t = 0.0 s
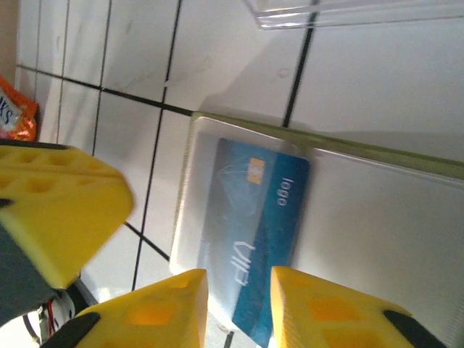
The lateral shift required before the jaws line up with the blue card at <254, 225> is 0.8 centimetres right.
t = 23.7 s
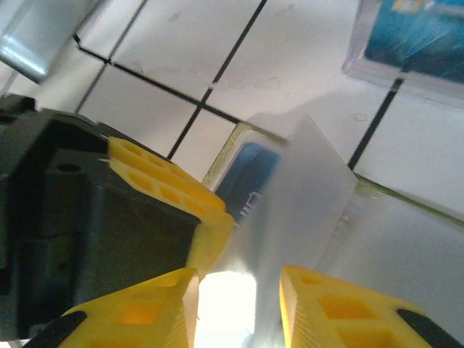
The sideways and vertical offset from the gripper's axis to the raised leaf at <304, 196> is 3.4 centimetres right and 0.1 centimetres up.
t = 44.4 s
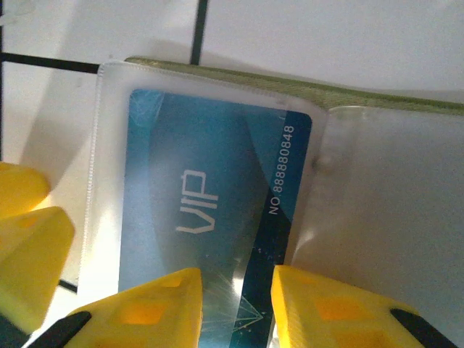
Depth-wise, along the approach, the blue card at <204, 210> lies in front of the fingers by 0.9 centimetres.
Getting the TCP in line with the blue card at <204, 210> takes 1.1 centimetres left and 2.2 centimetres up.
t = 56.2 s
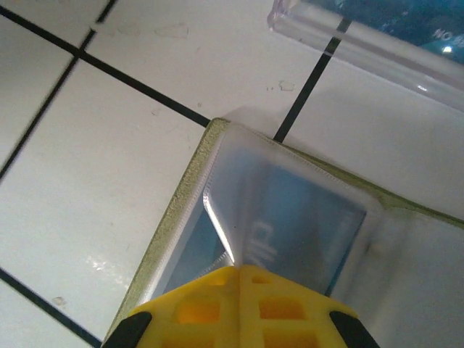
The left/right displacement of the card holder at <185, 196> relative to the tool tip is 2.1 centimetres left.
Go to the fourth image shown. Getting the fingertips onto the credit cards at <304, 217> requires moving 2.5 centimetres right, 1.2 centimetres up and 1.9 centimetres forward.
